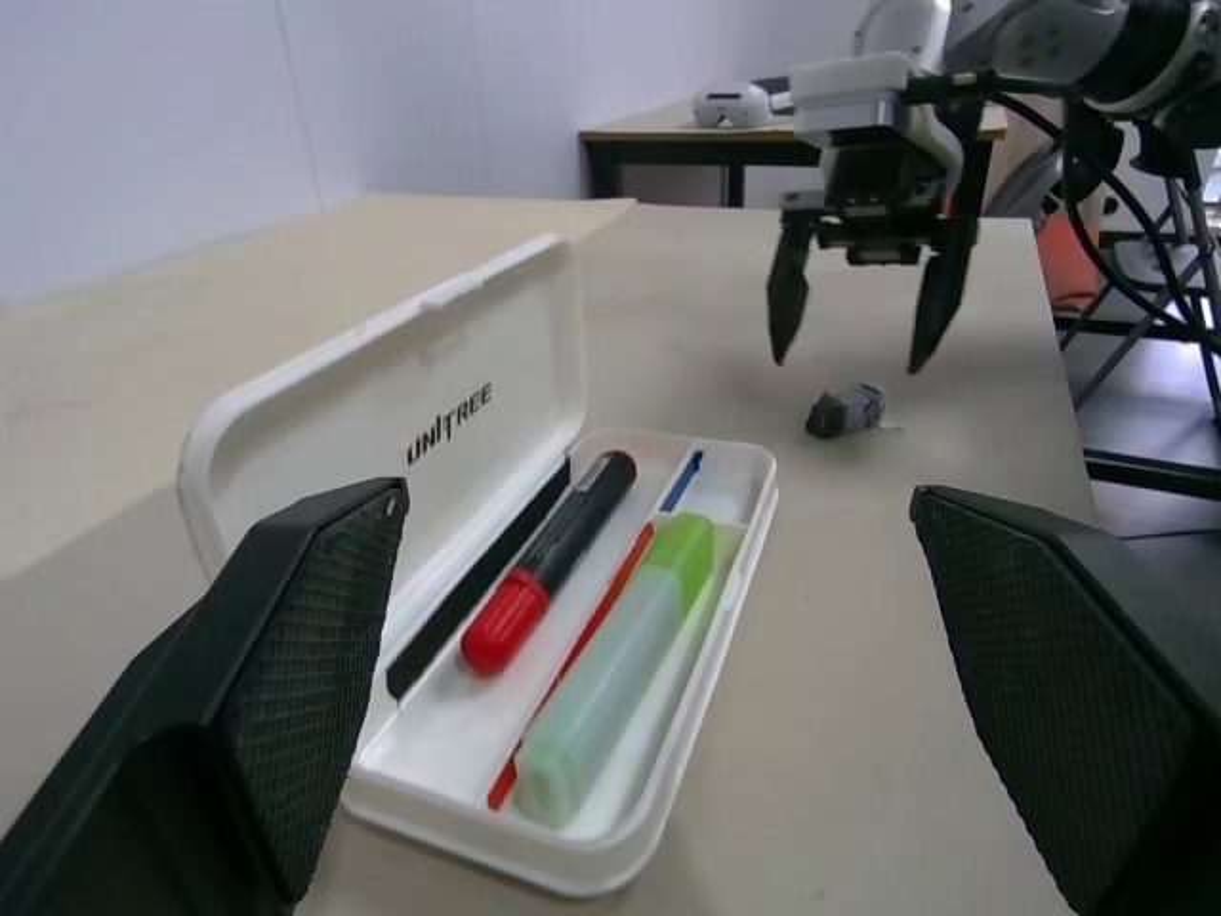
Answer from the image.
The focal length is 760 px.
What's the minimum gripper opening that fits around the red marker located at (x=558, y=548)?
The red marker located at (x=558, y=548): about 0.7 inches.
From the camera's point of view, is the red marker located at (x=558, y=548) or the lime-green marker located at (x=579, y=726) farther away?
That's the red marker.
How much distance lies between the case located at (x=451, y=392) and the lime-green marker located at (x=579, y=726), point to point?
Close to 4.5 inches.
